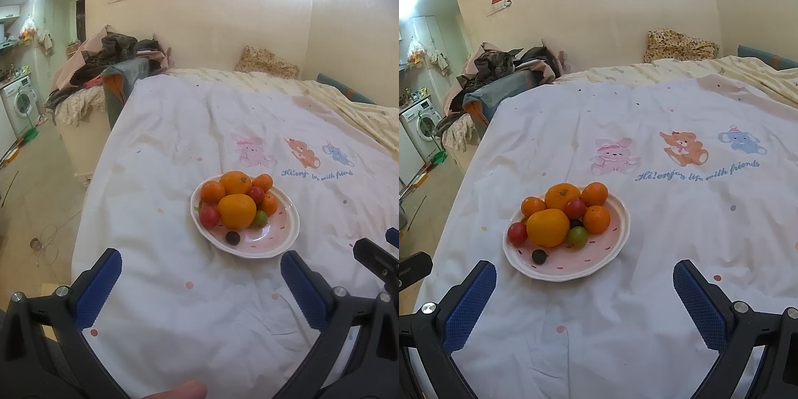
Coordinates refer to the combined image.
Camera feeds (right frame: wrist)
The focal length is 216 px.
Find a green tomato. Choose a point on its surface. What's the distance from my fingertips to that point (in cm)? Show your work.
Where the fingertips would meet: pixel (586, 260), depth ~ 12.9 cm
Green tomato: pixel (577, 236), depth ~ 30.7 cm
Ahead = object depth - fingertip depth = 30.7 - 12.9 = 17.8 cm
Right of the fingertips ~ -1.1 cm
Down from the fingertips ~ 1.5 cm
Straight-line distance = sqrt(ahead**2 + right**2 + down**2) = sqrt(17.8**2 + (-1.1)**2 + 1.5**2) = 17.9 cm
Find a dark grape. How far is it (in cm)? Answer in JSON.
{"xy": [540, 256], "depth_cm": 30.0}
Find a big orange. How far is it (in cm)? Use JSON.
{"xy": [548, 227], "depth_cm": 29.6}
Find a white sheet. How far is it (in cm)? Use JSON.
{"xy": [698, 213], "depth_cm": 30.0}
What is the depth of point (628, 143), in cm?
49.6
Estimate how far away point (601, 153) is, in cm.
48.5
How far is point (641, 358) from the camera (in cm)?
16.5
